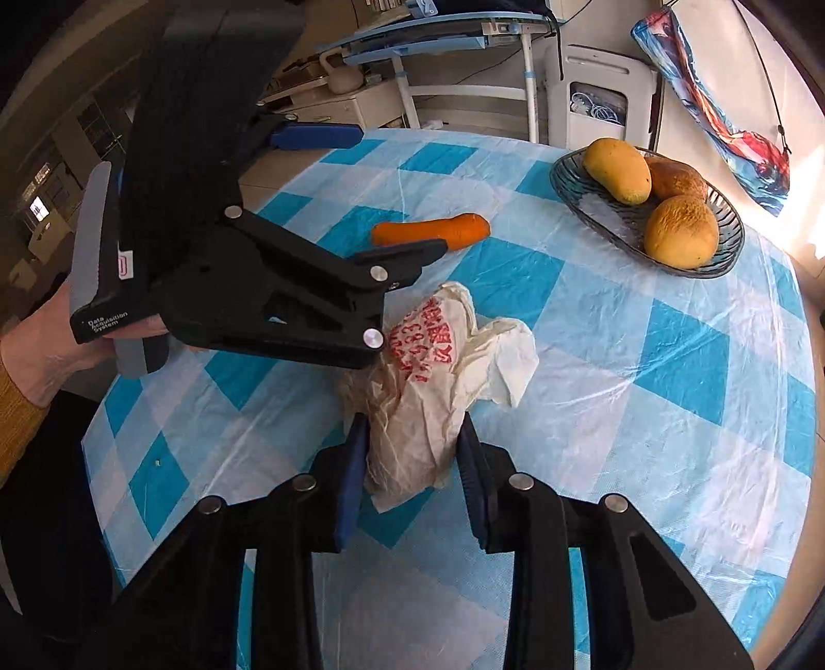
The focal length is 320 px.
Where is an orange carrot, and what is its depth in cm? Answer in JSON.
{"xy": [459, 231], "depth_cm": 16.9}
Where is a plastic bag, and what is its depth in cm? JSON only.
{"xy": [439, 364], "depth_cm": 10.7}
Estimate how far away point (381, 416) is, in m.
0.104
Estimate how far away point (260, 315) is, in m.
0.091
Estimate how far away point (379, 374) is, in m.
0.114
